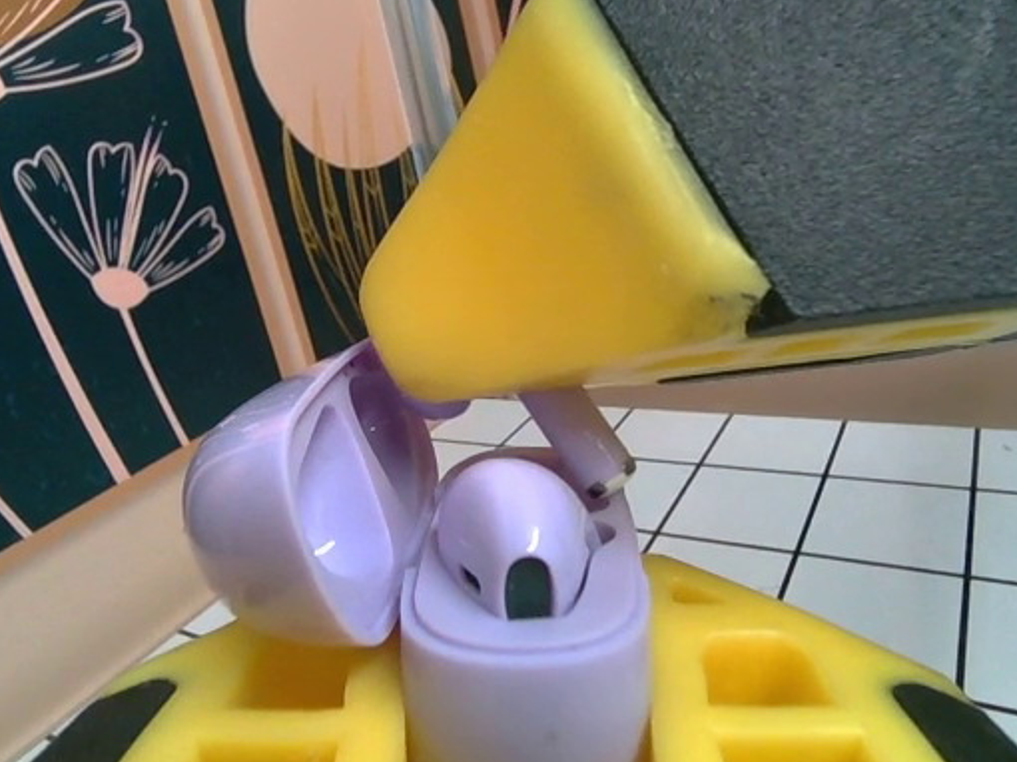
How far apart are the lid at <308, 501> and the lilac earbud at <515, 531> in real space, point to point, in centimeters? 1.9cm.
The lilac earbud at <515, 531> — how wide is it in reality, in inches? 0.6in.
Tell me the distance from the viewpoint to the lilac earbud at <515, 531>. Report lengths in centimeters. 6.9cm.
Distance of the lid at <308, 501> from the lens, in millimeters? 72mm.
